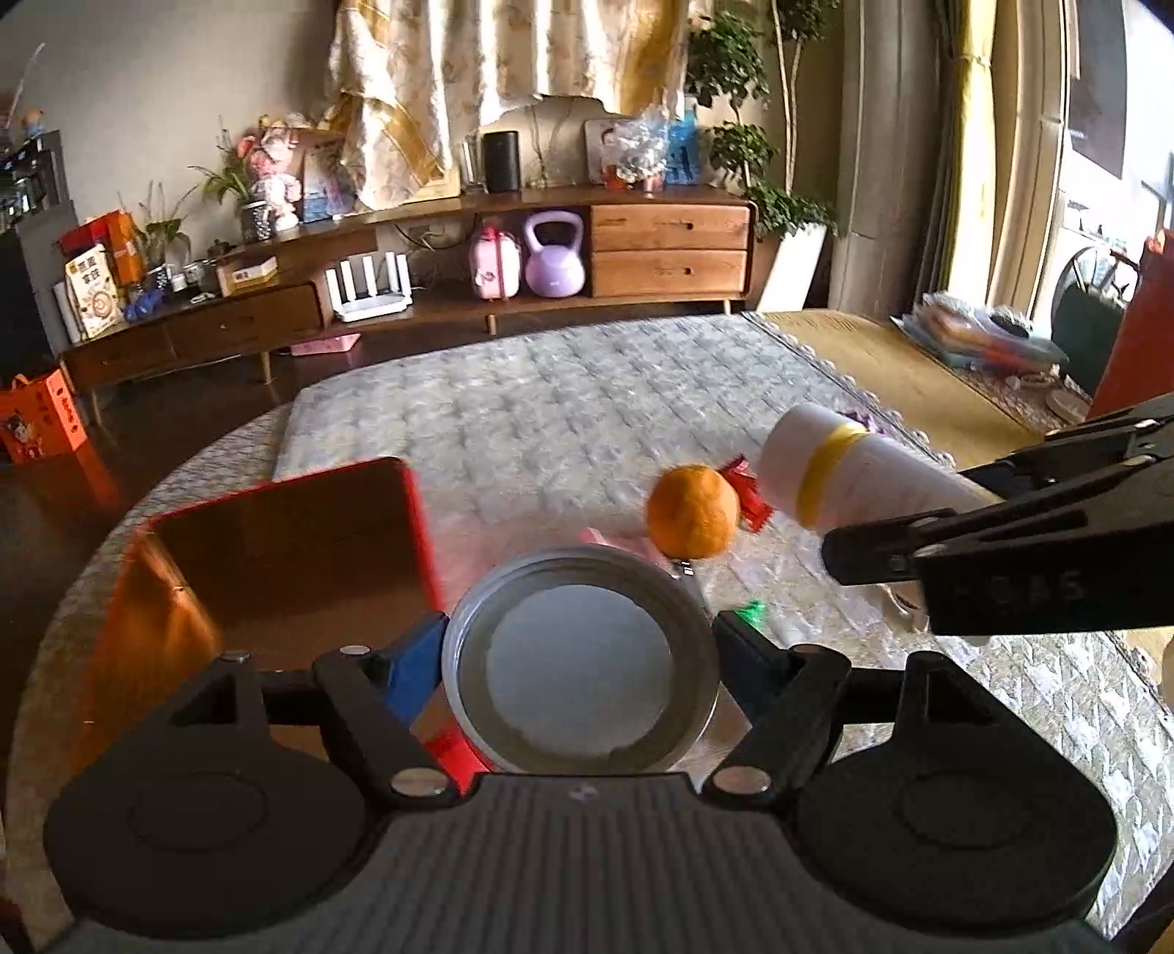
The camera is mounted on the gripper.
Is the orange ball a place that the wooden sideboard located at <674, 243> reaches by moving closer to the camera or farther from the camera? closer
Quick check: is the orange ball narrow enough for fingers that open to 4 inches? yes
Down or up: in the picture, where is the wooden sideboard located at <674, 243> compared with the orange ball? up
